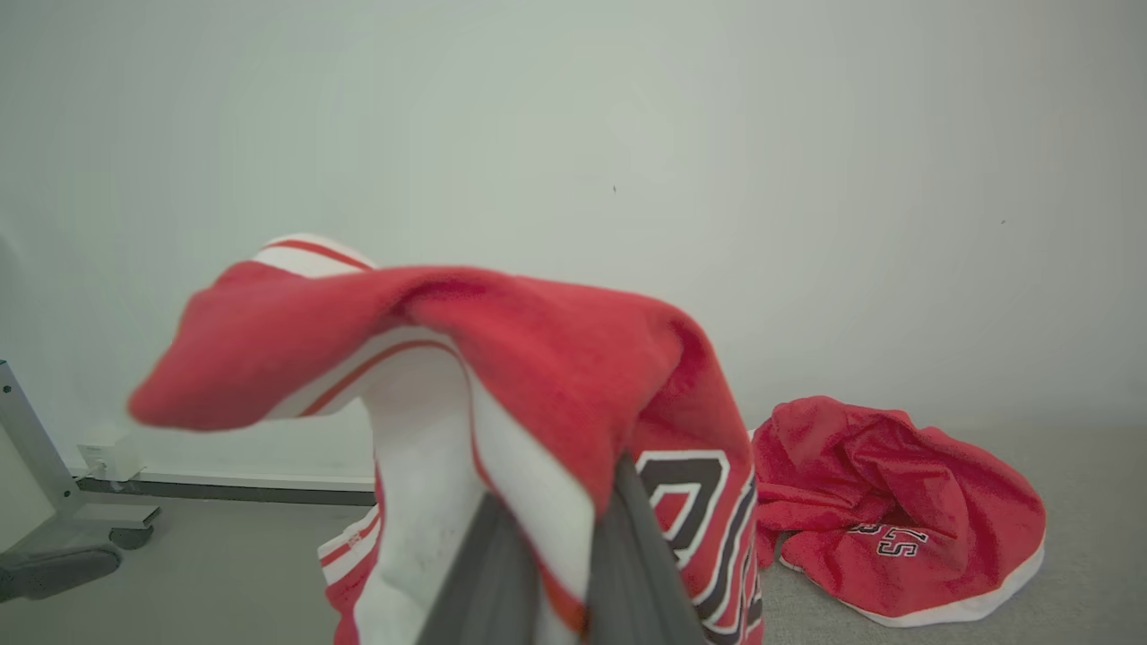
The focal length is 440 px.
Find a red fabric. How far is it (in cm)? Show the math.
Pixel: (854, 468)
Edges: (851, 603), (927, 428)
Apparent span = sqrt((927 - 851)^2 + (603 - 428)^2) = 191 px
Physical span: about 12.5 cm
Depth = focal length * physical span / apparent span = 440 * 12.5 / 191 = 28.8 cm
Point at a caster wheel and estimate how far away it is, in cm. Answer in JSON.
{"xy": [129, 538], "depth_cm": 77.0}
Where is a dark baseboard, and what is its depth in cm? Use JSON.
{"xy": [157, 489], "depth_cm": 88.1}
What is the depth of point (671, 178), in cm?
59.6
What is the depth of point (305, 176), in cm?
62.6
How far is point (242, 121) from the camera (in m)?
0.598
